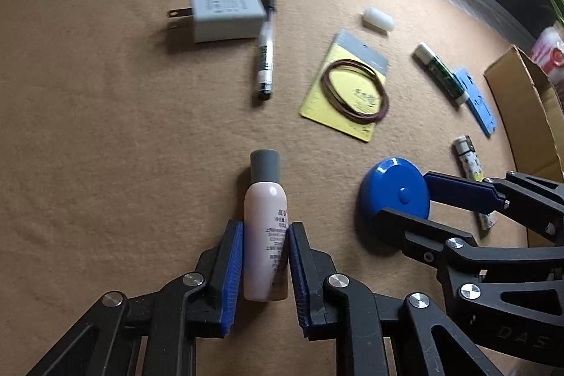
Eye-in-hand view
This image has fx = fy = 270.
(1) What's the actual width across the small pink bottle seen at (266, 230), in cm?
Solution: 2.0 centimetres
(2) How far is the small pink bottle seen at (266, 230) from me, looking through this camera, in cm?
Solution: 11.4 centimetres
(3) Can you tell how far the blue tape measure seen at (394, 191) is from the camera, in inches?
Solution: 5.5 inches
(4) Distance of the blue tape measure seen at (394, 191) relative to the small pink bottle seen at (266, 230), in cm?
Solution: 7.9 centimetres
